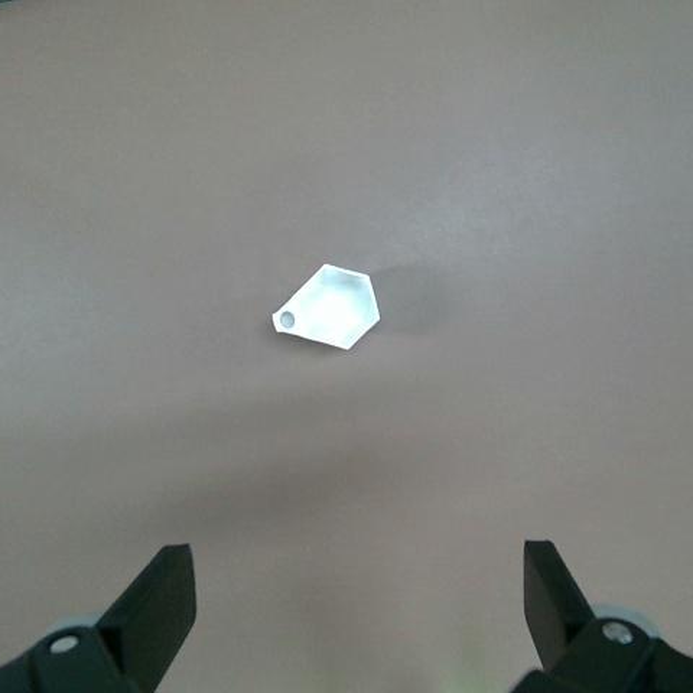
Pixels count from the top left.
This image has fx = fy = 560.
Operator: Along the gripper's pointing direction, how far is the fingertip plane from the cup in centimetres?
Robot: 43
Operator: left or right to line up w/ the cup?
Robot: left
